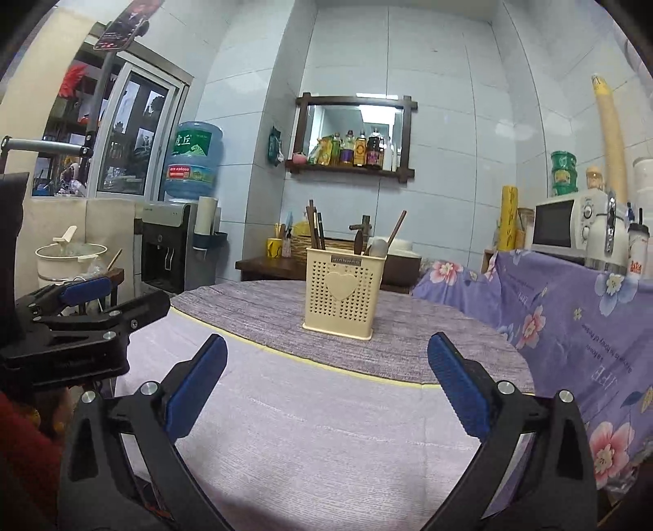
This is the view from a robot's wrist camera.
Give me the depth of the surface at (303, 472).
=> 15.2 centimeters
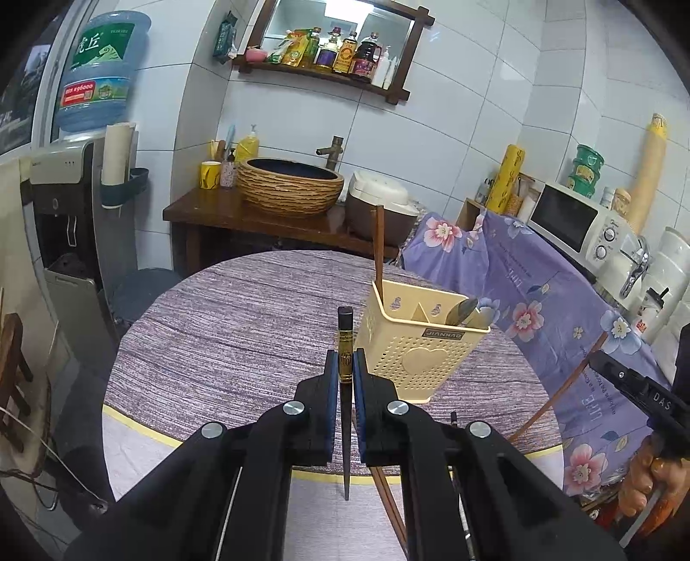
Give me the depth of the surface at (196, 132).
=> 72.6 centimeters
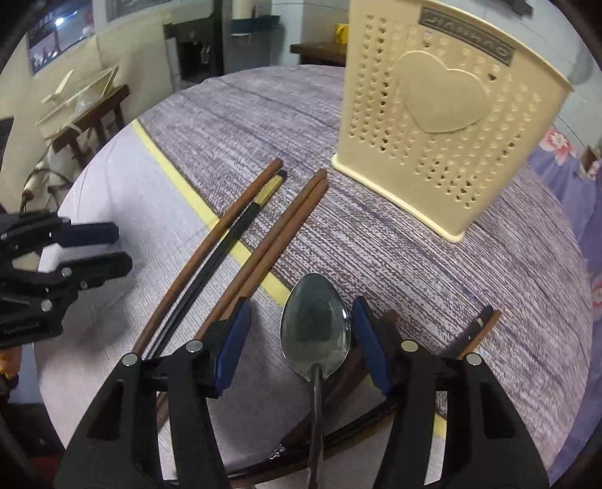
Give me the depth of the surface at (133, 86).
=> 59.5 centimeters
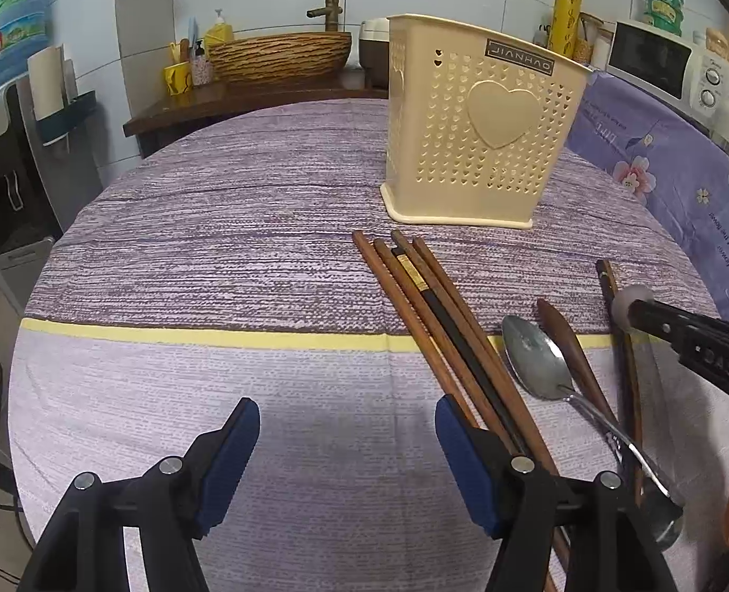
Give me the depth of the surface at (483, 209).
=> 24.1 centimeters
